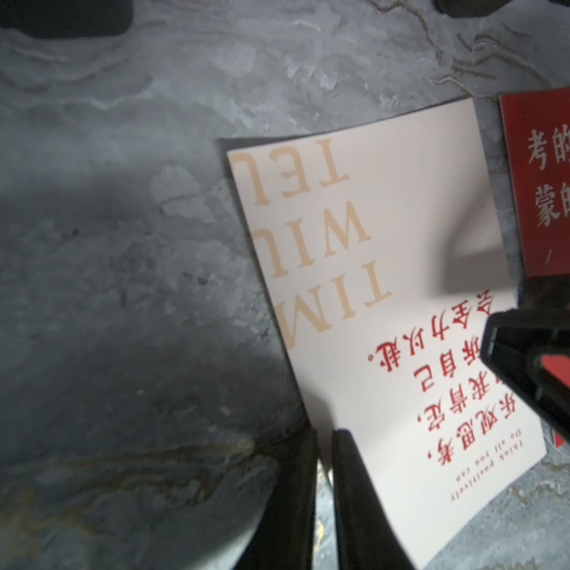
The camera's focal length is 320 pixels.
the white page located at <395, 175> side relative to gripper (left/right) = Right
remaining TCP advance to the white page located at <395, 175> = 1.9 inches
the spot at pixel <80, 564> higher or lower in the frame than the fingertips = Lower
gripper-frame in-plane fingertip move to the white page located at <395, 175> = 0.9 inches to the right, 2.6 inches up
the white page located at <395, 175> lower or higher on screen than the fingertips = Higher
